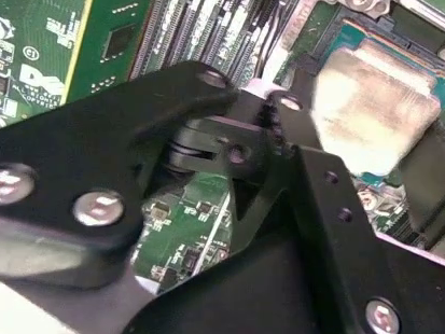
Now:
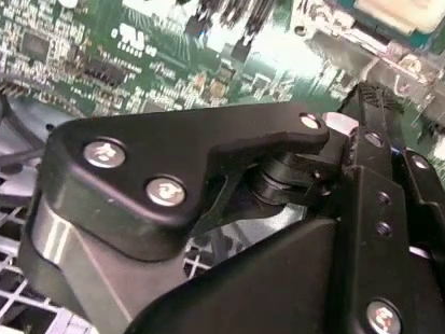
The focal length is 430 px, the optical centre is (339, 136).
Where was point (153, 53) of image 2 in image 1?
hidden
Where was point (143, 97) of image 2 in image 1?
hidden
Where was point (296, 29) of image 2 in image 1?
hidden
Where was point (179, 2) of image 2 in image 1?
hidden
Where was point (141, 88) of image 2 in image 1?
hidden
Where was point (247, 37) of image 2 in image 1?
hidden
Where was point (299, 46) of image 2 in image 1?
hidden
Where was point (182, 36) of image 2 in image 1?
hidden
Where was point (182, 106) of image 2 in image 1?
hidden
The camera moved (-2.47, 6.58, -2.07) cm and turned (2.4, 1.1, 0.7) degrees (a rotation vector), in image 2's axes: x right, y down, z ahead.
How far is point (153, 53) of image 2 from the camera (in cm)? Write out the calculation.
In image 1: hidden, so can't triangulate
Depth by eye ≈ 19.6 cm
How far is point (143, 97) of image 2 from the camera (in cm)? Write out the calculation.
In image 1: hidden, so can't triangulate
Depth by eye ≈ 20.8 cm
